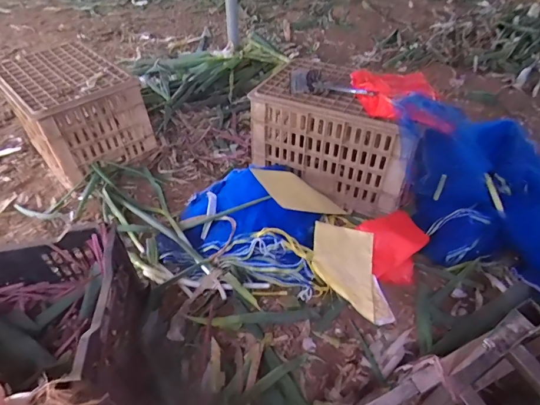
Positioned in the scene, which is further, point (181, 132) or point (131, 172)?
point (181, 132)

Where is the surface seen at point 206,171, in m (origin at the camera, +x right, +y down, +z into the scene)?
(-0.226, -0.110, 1.231)

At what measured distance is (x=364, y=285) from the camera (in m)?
0.842

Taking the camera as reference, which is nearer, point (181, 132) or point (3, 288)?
point (3, 288)

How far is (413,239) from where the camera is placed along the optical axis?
3.011 ft

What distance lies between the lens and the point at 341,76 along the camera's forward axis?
1.071m

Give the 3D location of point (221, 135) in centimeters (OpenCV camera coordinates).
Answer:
(-18.8, -25.7, 132.8)

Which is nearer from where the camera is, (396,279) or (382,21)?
(396,279)

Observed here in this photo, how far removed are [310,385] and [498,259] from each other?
1.912 ft

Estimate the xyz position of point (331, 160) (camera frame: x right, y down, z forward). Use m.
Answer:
(0.180, -0.121, 1.005)

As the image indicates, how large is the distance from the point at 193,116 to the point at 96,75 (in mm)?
407

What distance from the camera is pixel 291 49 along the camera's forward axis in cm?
205.9

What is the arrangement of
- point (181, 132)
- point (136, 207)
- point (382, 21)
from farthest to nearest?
point (382, 21) > point (181, 132) > point (136, 207)

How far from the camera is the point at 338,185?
3.443 ft

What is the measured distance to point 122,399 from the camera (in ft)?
1.900

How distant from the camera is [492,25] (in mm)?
2115

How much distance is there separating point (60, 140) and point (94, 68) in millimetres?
299

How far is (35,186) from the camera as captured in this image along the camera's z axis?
3.891ft

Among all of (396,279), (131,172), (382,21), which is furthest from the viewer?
(382,21)

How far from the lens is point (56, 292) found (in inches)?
30.02

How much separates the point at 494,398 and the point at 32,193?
4.587 ft

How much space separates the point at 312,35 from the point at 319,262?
5.871 ft

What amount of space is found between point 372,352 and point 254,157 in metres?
0.666
